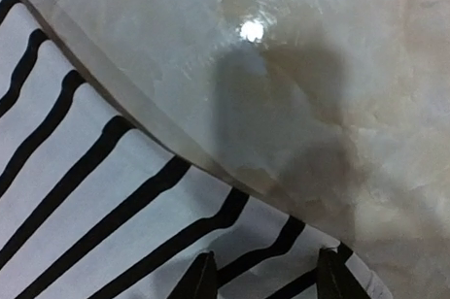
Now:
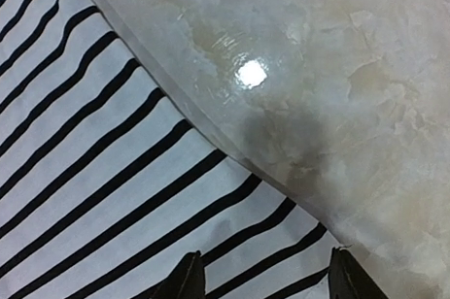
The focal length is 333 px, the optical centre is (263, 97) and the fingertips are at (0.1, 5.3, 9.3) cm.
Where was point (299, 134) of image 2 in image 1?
[392, 161]
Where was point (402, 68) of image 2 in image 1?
out of view
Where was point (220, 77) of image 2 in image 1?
[271, 76]
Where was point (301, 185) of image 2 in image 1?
[389, 231]
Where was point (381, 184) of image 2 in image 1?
out of view
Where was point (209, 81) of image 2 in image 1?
[254, 83]
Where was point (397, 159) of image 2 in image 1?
out of view
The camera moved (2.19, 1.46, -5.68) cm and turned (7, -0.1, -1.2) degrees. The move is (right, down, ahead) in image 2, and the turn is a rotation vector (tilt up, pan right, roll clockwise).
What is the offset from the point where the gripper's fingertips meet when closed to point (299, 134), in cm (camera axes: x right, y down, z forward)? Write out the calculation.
Match in image 1: (392, 161)
Lens distortion: significant, but it mostly cancels in the depth
Corrected for the turn = (392, 161) rotated by (-7, 0.1, 1.2) degrees = (395, 207)
Parallax in x = 395 − 299 = 96 px
Pixels from centre = 395 − 263 = 132 px
Depth = (focal length × move right − pixels from centre × move ahead) / parallax = (333 × 2.19 − 132 × (-5.68)) / 96 = (729.27 − (-749.76)) / 96 = 1479.03 / 96 = 15.4 cm
Right of the camera = (x − centre x) × depth / focal length = (299 − 263) × 15.4 / 333 = 1.7 cm
Down from the camera = (y − centre y) × depth / focal length = (134 − 97) × 15.4 / 333 = 1.7 cm
Offset = (right, down, depth) − fingertips = (1.7, 1.7, 15.4) − (0.1, 5.3, 9.3) = (1.6, -3.6, 6.1) cm
Between the fingers? no
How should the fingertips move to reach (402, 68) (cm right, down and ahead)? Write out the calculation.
Match in image 1: out of view, so can't triangulate
Depth ≈ 14.8 cm
Right of the camera ≈ 6.6 cm
Down from the camera ≈ -1.4 cm
Offset = (right, down, depth) − fingertips = (6.6, -1.4, 14.8) − (0.1, 5.3, 9.3) = (6.5, -6.7, 5.5) cm
Between the fingers? no
